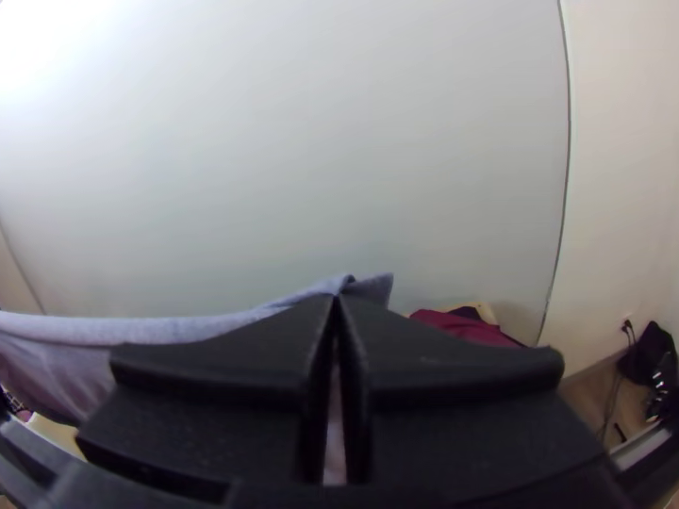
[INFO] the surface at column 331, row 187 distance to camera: 674 mm
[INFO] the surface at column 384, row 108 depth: 591 mm
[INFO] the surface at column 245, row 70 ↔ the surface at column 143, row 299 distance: 693 mm
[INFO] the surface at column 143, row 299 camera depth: 823 mm
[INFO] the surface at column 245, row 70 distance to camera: 541 mm
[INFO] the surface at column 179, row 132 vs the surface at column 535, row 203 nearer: the surface at column 179, row 132
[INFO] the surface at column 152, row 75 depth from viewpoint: 529 mm
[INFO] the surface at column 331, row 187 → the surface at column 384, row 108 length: 198 mm
